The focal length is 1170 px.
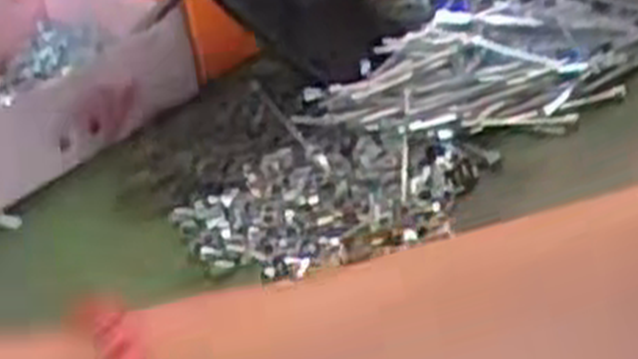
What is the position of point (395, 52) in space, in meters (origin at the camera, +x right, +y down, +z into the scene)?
(0.043, -0.070, 0.643)

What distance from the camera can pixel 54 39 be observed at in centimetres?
71.4

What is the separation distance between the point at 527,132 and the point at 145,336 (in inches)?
13.71

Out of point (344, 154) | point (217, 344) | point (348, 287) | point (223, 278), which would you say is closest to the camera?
point (217, 344)

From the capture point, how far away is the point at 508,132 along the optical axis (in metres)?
0.59

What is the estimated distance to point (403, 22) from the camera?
0.73 metres

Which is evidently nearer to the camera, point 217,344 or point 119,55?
point 217,344

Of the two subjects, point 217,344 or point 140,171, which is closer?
point 217,344

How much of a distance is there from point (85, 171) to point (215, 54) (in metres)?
0.11

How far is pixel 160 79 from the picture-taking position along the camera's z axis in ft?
2.15

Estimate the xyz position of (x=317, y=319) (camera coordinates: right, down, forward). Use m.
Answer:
(0.000, 0.037, 0.313)

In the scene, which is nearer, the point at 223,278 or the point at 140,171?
the point at 223,278

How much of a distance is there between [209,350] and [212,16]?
0.40 meters

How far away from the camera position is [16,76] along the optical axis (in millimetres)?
713

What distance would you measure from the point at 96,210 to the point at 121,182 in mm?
29

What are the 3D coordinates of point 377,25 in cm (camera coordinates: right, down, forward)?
(3.6, -9.6, 73.0)

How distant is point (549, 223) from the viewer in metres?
0.35

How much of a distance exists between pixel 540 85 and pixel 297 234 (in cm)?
16.7

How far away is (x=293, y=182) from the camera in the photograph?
0.58 m

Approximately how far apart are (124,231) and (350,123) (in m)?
0.13

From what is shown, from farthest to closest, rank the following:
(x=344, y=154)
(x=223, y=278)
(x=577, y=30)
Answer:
(x=577, y=30), (x=344, y=154), (x=223, y=278)

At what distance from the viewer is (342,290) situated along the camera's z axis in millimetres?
323

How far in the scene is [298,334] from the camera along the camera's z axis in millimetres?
308
